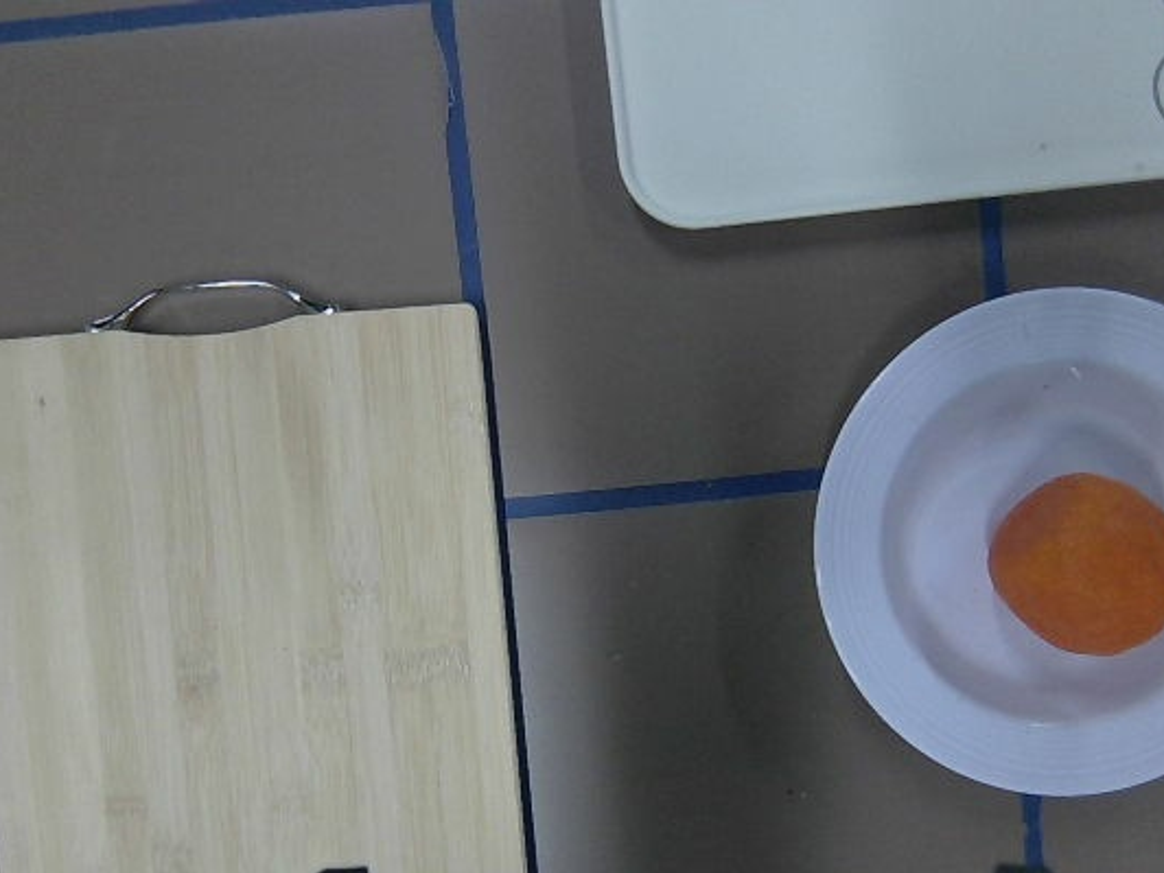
Prompt: I need the width of the orange. (Unit: cm) Just the number.
Response: 7.4

Prompt: How far is the orange from where the picture was taken (cm)? Just the number.
Response: 40.4

Prompt: what depth is the round plate at
(Unit: cm) Just the number.
Response: 45.2

Prompt: If I drew a straight line from the orange @ <1086, 559> to the round plate @ <1033, 388>, how long would it be (cm)? Just the number.
Response: 8.8

